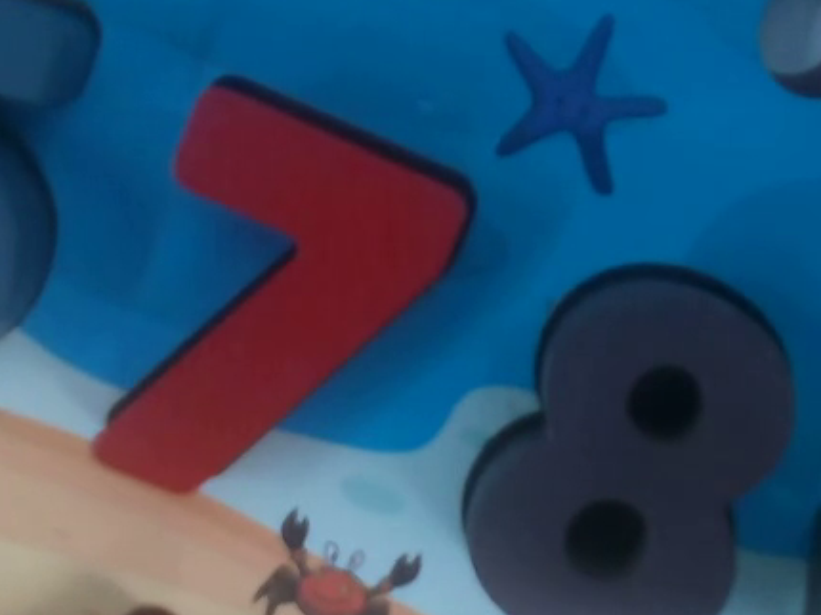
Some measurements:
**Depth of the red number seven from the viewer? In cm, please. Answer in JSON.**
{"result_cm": 11.0}

